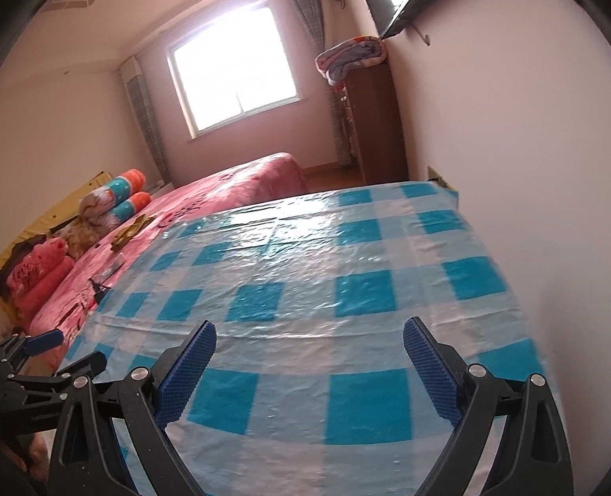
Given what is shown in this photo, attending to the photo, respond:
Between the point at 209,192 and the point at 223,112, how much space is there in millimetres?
1895

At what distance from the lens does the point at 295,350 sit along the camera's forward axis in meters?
0.19

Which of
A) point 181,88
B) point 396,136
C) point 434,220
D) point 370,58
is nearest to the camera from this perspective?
point 434,220

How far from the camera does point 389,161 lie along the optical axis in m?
1.49

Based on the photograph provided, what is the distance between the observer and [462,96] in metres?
0.50

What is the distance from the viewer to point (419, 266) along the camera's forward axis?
230 mm

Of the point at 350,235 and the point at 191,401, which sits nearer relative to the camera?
the point at 191,401

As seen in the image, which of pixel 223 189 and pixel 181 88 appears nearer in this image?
pixel 223 189

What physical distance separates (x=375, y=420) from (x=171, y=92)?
3.43 m

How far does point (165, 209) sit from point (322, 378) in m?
1.48

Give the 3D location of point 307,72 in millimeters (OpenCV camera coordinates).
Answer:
(11, -1840, 2066)

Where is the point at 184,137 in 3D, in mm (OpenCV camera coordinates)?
(-1520, -1395, 2570)

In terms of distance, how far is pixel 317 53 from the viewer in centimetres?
186.1

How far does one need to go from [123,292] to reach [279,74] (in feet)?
8.83

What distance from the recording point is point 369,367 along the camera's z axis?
0.519ft

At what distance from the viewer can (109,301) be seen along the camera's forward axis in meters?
0.32

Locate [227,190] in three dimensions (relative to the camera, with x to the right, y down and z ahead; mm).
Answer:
(-357, -267, 1062)

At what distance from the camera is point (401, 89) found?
108.2cm

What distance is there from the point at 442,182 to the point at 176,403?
109.5 centimetres

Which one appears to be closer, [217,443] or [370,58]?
[217,443]

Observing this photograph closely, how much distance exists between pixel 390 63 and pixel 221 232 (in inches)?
56.07

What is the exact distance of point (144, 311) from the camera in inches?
11.08

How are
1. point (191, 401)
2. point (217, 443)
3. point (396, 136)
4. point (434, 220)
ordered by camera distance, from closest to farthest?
point (217, 443), point (191, 401), point (434, 220), point (396, 136)
